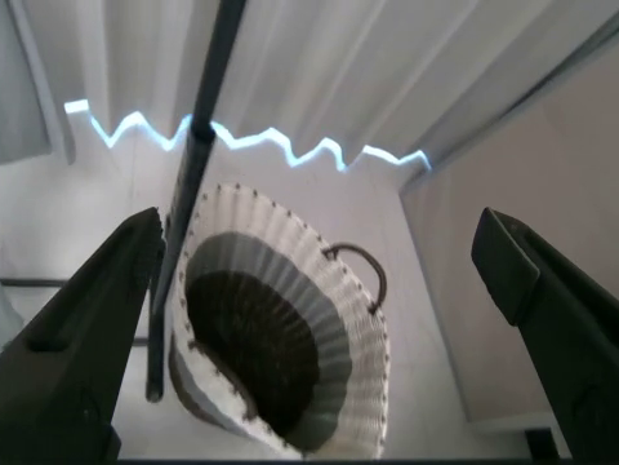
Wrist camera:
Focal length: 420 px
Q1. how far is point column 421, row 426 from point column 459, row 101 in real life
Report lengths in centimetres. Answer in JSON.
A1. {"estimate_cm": 98.4}

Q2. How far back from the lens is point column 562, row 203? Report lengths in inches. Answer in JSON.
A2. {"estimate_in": 43.0}

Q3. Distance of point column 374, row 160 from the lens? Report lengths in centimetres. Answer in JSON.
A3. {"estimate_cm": 155.2}

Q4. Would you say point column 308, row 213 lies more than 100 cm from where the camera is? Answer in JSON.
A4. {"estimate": true}

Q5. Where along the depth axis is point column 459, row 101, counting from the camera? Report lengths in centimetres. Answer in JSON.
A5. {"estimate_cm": 134.2}

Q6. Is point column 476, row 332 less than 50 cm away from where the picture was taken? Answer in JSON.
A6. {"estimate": false}

